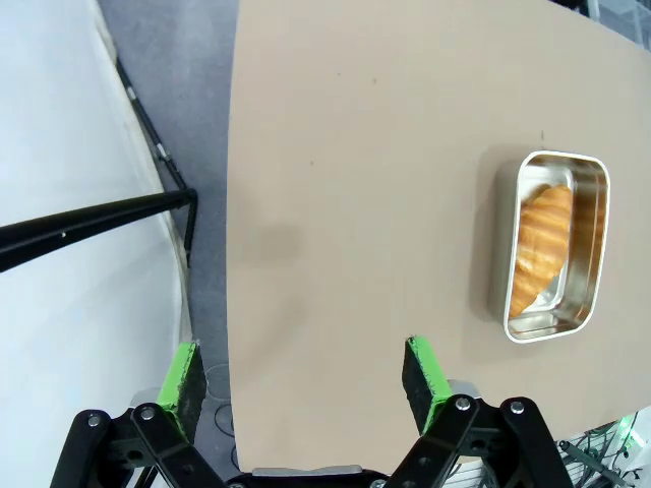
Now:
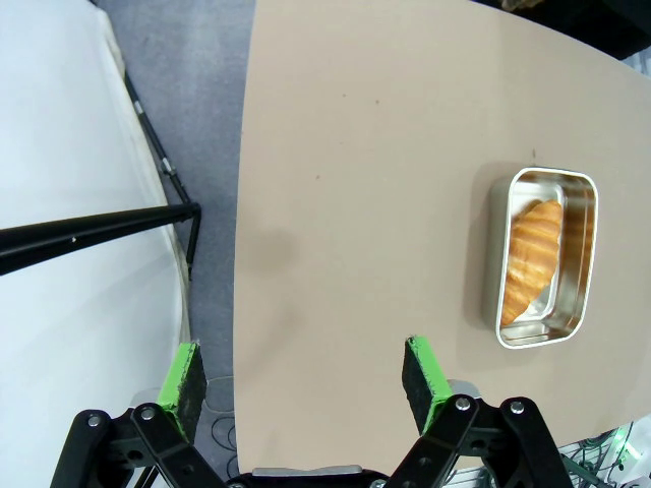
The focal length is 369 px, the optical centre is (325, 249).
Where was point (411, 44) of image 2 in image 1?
[411, 20]
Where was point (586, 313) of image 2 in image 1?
[596, 304]
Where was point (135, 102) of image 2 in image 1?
[128, 87]
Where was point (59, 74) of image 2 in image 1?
[48, 64]
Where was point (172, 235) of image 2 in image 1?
[169, 222]
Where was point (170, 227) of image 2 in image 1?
[166, 214]
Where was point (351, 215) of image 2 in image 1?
[350, 203]
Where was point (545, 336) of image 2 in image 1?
[553, 328]
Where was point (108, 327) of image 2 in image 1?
[105, 320]
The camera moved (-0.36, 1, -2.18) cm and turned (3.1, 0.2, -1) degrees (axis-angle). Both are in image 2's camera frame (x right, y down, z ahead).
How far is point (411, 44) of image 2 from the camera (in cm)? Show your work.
Match in image 1: (411, 20)
Lens distortion: too large to triangulate
Depth: about 33.4 cm
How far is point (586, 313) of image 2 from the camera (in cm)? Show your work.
Match in image 1: (596, 304)
Lens distortion: too large to triangulate
Depth: about 40.5 cm
